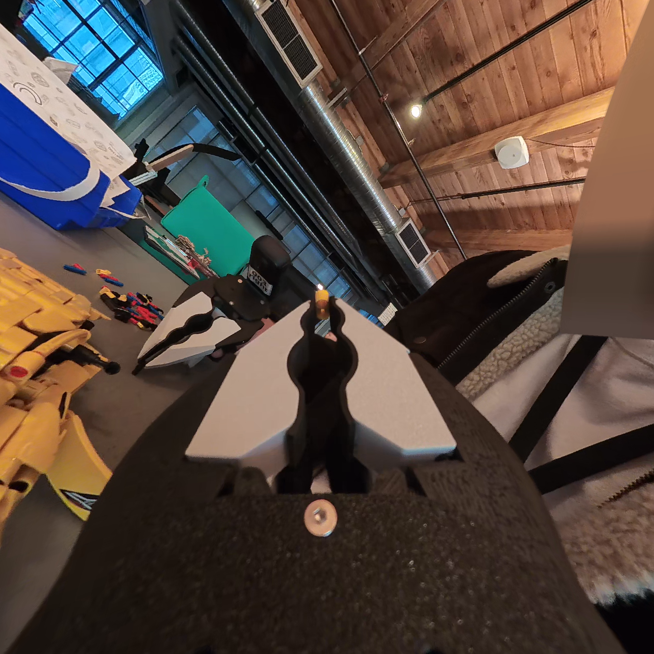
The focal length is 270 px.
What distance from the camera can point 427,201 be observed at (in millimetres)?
4164

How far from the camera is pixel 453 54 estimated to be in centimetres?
244.2

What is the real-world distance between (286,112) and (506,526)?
5.941 m

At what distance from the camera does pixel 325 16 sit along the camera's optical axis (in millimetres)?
3058

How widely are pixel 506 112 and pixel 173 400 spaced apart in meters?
3.502

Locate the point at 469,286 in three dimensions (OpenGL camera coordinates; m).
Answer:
(0.178, 0.050, -0.341)

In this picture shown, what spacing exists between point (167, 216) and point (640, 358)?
1510 mm

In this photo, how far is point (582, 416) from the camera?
0.717ft

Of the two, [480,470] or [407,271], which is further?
[407,271]

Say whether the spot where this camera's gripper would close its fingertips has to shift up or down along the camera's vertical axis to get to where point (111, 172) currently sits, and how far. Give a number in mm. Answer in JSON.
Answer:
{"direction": "up", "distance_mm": 238}

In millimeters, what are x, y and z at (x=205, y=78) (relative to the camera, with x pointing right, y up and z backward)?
(-2137, 4378, -4828)

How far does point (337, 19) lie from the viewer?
2981 mm

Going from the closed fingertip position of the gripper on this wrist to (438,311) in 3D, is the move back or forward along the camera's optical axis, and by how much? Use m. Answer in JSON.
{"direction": "forward", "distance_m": 0.192}

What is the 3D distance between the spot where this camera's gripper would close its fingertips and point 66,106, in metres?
0.599

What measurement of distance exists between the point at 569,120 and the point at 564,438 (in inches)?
110.60

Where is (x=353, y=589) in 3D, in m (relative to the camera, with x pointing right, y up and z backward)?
(0.004, -0.040, -0.042)

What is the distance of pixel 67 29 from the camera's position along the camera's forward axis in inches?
176.97

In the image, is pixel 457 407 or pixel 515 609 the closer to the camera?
pixel 515 609

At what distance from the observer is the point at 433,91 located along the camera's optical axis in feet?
9.057

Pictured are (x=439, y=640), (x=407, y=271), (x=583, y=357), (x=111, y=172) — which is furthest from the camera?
(x=407, y=271)

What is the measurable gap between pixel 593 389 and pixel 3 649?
13.98 inches

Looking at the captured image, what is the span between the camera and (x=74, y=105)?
444mm

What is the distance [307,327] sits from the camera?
0.113 meters

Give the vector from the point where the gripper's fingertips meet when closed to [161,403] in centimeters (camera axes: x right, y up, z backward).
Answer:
(-15.2, -8.5, -10.0)

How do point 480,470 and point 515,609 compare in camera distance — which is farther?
point 480,470

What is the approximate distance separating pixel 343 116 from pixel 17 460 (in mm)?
4778

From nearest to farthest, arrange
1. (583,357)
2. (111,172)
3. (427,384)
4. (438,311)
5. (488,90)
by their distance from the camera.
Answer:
(427,384) → (583,357) → (438,311) → (111,172) → (488,90)
